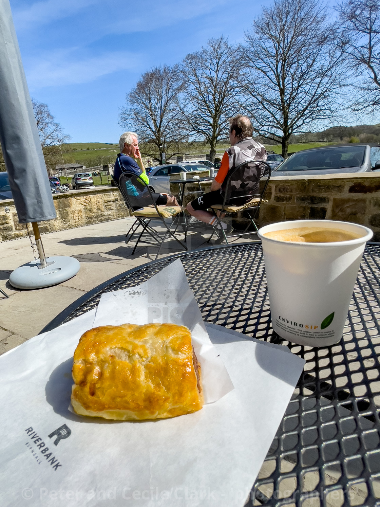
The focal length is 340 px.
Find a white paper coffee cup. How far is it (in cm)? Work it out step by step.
Pixel: (311, 282)
Edge pixels: (301, 344), (322, 220)
Span in the image = sqrt((322 - 301)**2 + (344 - 220)**2) = 126 px
Physical span ~ 10.3 cm
Depth = focal length * physical span / span in the image = 340 * 10.3 / 126 = 27.8 cm
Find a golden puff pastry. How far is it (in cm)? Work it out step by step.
Pixel: (136, 372)
Edge pixels: (72, 373), (199, 371)
Span in the image = sqrt((199 - 72)**2 + (373 - 371)**2) = 127 px
Physical span ~ 9.6 cm
Depth = focal length * physical span / span in the image = 340 * 9.6 / 127 = 25.7 cm
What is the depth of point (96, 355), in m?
0.259
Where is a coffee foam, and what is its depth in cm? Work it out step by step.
Pixel: (312, 235)
Edge pixels: (263, 234), (362, 235)
Span in the image = sqrt((362 - 263)**2 + (235 - 234)**2) = 99 px
Physical span ~ 8.9 cm
Depth = focal length * physical span / span in the image = 340 * 8.9 / 99 = 30.6 cm
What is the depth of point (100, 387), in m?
0.246
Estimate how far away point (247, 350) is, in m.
0.280
